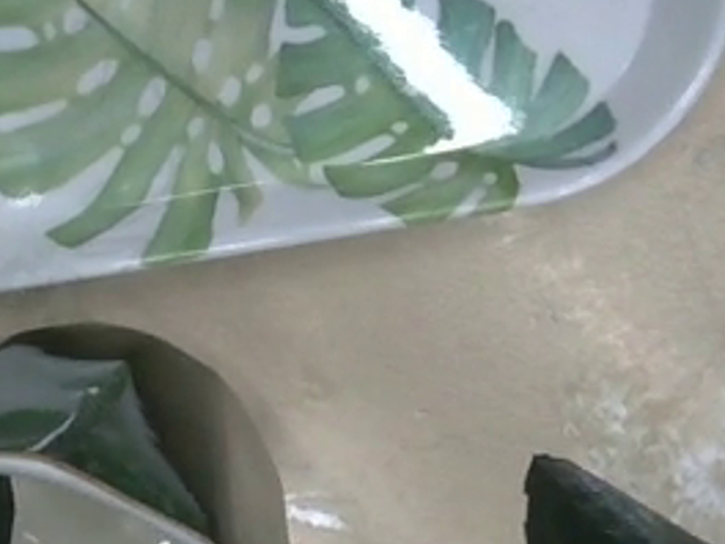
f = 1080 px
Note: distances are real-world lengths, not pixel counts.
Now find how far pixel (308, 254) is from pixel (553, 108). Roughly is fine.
6 cm
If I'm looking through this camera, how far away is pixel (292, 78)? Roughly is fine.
23 cm
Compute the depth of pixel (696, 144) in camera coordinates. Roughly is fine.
24 cm
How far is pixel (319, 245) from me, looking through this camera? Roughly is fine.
24 cm
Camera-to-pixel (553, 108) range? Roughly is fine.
23 cm
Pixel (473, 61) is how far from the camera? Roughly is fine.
23 cm
